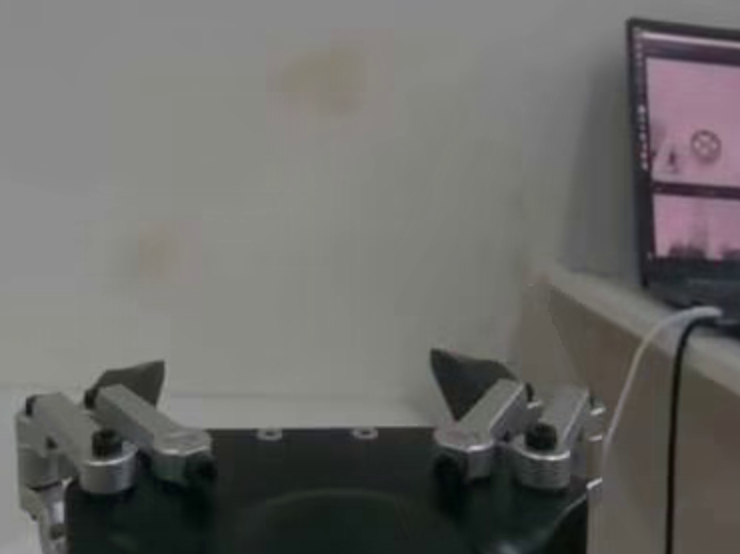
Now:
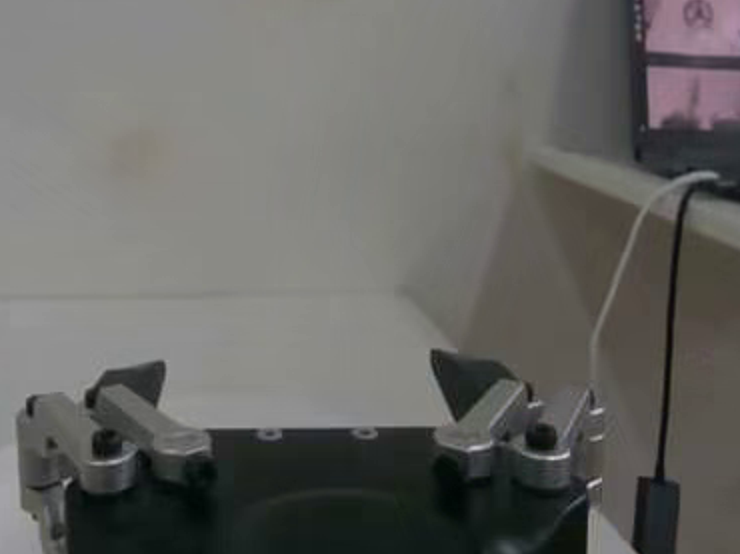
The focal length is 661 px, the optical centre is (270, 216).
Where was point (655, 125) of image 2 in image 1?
[662, 252]
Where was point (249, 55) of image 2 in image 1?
[264, 168]
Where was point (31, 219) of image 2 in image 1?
[49, 314]
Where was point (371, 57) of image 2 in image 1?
[382, 174]
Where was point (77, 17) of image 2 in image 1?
[105, 129]
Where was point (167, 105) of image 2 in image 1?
[184, 212]
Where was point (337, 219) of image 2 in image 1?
[345, 328]
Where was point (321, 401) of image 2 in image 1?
hidden
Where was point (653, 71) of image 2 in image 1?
[659, 198]
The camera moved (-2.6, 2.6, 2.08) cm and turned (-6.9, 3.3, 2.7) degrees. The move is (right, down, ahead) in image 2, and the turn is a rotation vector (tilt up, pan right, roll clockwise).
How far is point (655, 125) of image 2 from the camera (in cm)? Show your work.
Same point in image 1: (662, 252)
Lens distortion: small
Corrected for the turn = (662, 252) rotated by (6.9, -3.3, -2.7) degrees = (612, 155)
Disparity in x = 612 − 655 = -43 px
Pixels from centre = 612 − 270 = 342 px
Depth = (focal length × move right − pixels from centre × move ahead) ÷ disparity = (661 × (-2.6) − 342 × 2.08) ÷ (-43) = (-1718.6 − 711.36) ÷ (-43) = -2429.96 ÷ (-43) = 56.5 cm
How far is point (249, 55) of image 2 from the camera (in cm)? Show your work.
Same point in image 1: (264, 168)
Lens distortion: small
Corrected for the turn = (264, 168) rotated by (6.9, -3.3, -2.7) degrees = (221, 88)
Disparity in y = 88 − 55 = 33 px
Pixels from centre = 88 − 216 = -128 px
Depth = (focal length × move down − pixels from centre × move ahead) ÷ disparity = (661 × 2.6 − (-128) × 2.08) ÷ 33 = (1718.6 − (-266.24)) ÷ 33 = 1984.84 ÷ 33 = 60.1 cm
